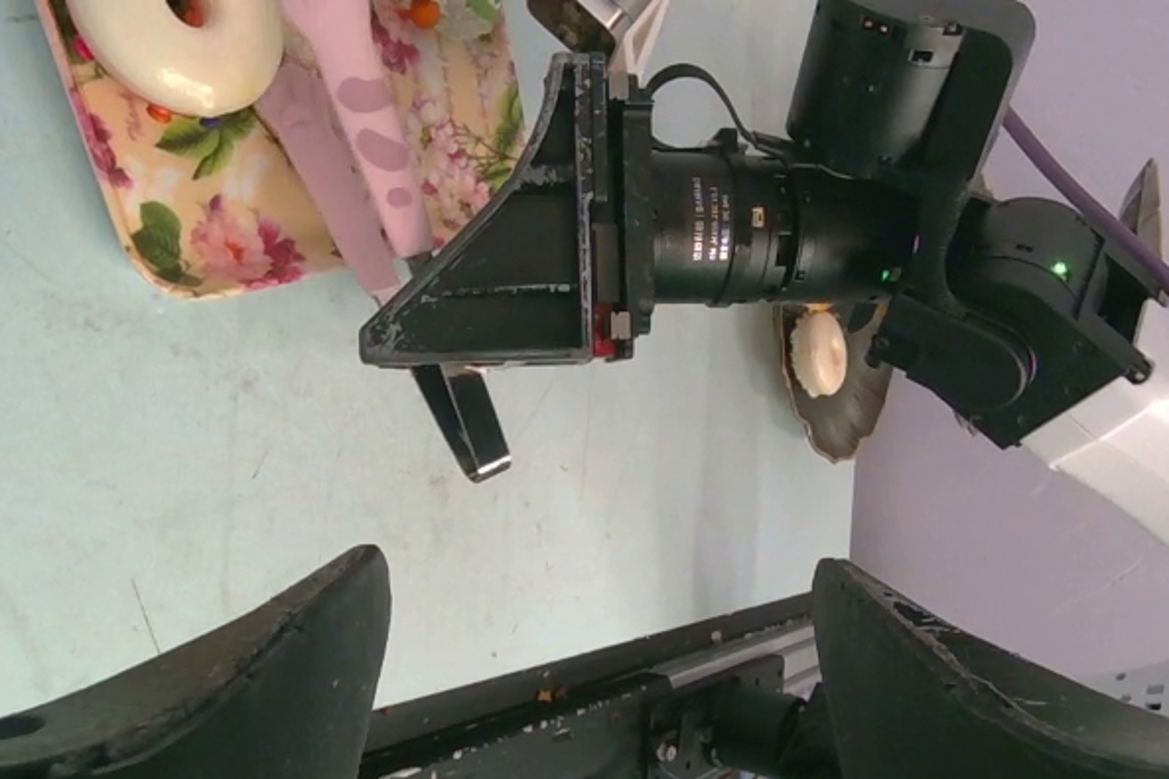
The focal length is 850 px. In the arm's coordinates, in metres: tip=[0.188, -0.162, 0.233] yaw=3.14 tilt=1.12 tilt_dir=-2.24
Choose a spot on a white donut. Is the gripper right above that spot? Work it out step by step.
White donut: at (176, 50)
Spot straight below the gripper: (77, 487)
Error right in the picture ≈ 0.024 m
Error up in the picture ≈ 0.144 m
Picture right, in the arm's axes = (cos(yaw), sin(yaw)) = (cos(3.14), sin(3.14)) = (-1.000, 0.002)
Picture up, in the arm's axes = (-sin(yaw), cos(yaw)) = (-0.002, -1.000)
Move = error right × picture right + error up × picture up = 0.024 × (-1.000, 0.002) + 0.144 × (-0.002, -1.000) = (-0.024, -0.144) m
Goal = tip + move = (0.188, -0.162) + (-0.024, -0.144) = (0.164, -0.306) m
Distance to move = √((-0.024)² + (-0.144)²) = 0.146 m
Lined up (within 0.02 m)? 0.146 ≥ 0.02, so no
